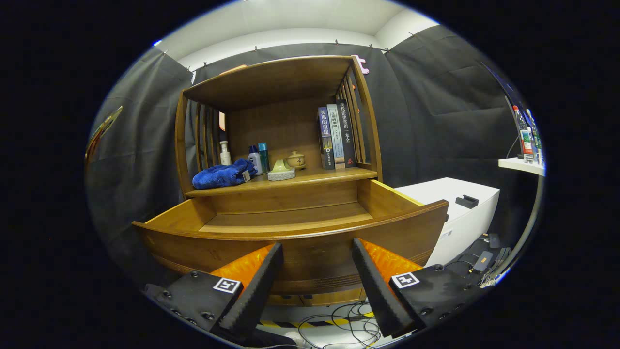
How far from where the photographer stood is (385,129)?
1093 millimetres

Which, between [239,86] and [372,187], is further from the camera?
[239,86]

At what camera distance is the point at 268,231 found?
37.5cm

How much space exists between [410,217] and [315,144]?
64.0cm

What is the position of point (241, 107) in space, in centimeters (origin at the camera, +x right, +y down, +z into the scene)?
(-36.0, -41.5, 64.9)

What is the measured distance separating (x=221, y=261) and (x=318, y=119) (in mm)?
593

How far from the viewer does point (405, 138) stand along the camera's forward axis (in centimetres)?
109.5

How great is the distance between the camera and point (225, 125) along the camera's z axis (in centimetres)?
65.1

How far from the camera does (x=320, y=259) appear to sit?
142 mm

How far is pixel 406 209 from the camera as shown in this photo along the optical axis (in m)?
0.224

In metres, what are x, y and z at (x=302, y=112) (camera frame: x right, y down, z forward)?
(-0.054, -0.375, 0.695)

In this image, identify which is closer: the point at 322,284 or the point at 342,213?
the point at 322,284

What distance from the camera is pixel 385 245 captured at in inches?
5.69

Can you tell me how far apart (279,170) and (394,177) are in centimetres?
103.0

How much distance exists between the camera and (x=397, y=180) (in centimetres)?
115.8

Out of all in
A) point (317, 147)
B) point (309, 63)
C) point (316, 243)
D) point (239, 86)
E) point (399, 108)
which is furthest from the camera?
point (399, 108)

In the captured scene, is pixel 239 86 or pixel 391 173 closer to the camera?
pixel 239 86

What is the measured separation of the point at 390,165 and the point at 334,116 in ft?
2.728

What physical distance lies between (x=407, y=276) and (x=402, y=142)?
1.300m

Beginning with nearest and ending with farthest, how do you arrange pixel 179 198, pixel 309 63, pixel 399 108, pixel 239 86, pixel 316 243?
1. pixel 316 243
2. pixel 309 63
3. pixel 239 86
4. pixel 179 198
5. pixel 399 108

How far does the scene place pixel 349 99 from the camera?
462 mm

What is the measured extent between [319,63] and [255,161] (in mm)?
501

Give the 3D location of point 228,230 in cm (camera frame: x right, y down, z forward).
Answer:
(-24.3, 16.1, 38.3)
